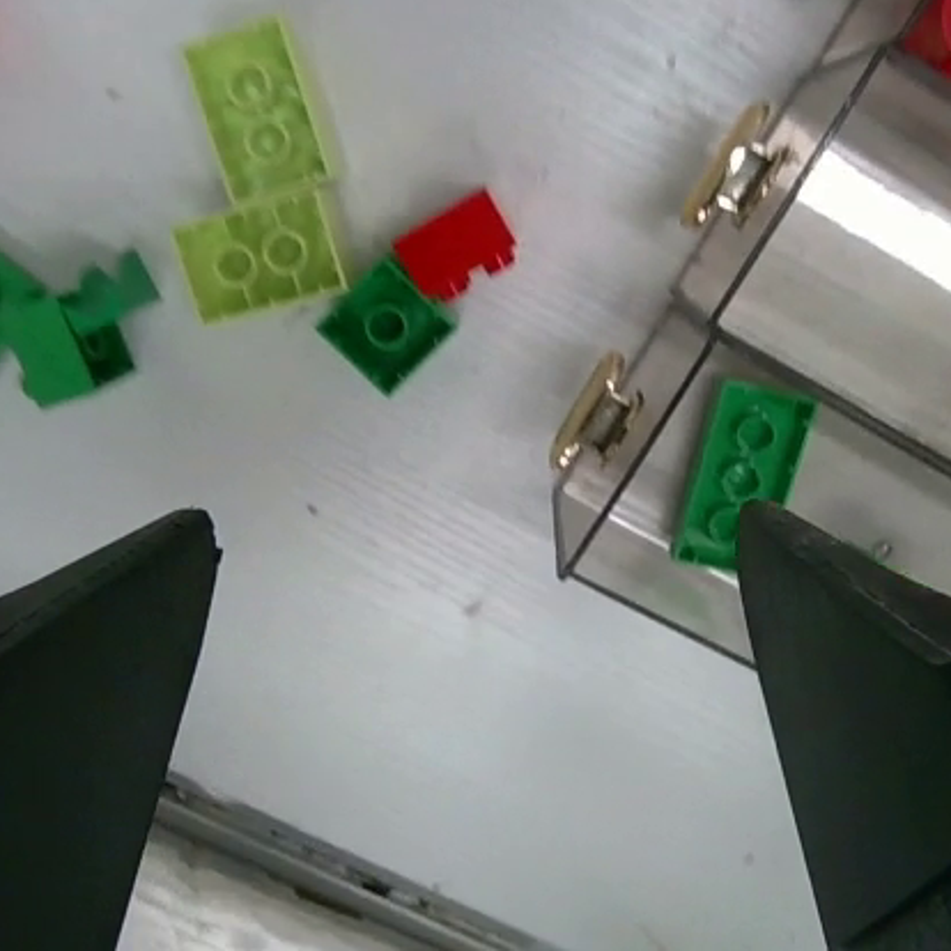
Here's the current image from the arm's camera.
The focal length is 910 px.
Operator: The thin green lego near column 258, row 256 doesn't move. Which way, right or left, does the green brick near column 754, row 444 need to travel in the image to reach it?
Robot: left
Operator: On screen, must the green brick near column 754, row 444 move down or up to reach the thin green lego near column 258, row 256?
Robot: up
